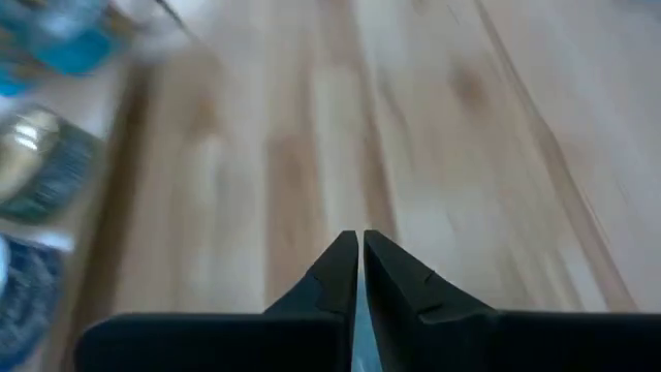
Which one is more in the foreground, pixel (41, 336) or pixel (44, 67)? Use a full sentence. Answer: Measured from the camera, the closer of pixel (41, 336) and pixel (44, 67) is pixel (41, 336).
Is pixel (83, 225) at less than 15 inches from the camera? Write 1 for yes and 0 for no. Answer: 1
How far is pixel (588, 40) from where the picture was taken? Use a full sentence. Answer: Pixel (588, 40) has a depth from the camera of 8.2 inches.
Which lies at a shorter distance from the camera: pixel (610, 50) or pixel (573, 233)? Use a full sentence. Answer: Weighing pixel (610, 50) against pixel (573, 233) for camera distance, the nearer is pixel (573, 233).
What's the distance to pixel (567, 258) from the camera position? Use a full sentence. Answer: In camera coordinates, pixel (567, 258) has a depth of 6.5 inches.
